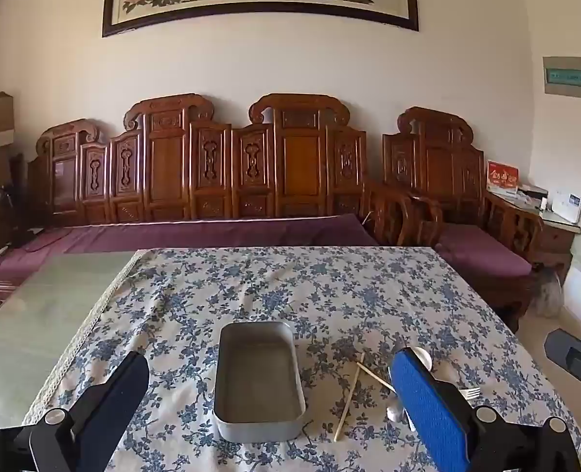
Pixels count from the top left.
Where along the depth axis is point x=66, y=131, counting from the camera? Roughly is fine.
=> Looks like 4 ft.
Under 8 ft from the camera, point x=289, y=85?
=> yes
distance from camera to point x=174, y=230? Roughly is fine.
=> It's about 4 ft away.
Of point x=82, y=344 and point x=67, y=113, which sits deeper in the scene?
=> My answer is point x=67, y=113.
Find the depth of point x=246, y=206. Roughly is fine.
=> Depth: 5 ft.
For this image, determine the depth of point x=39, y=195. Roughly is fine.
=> I'd say 5 ft.
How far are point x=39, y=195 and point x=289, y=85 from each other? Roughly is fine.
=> My estimate is 6 ft.
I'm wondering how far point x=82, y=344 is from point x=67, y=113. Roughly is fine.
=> 5 ft or so.
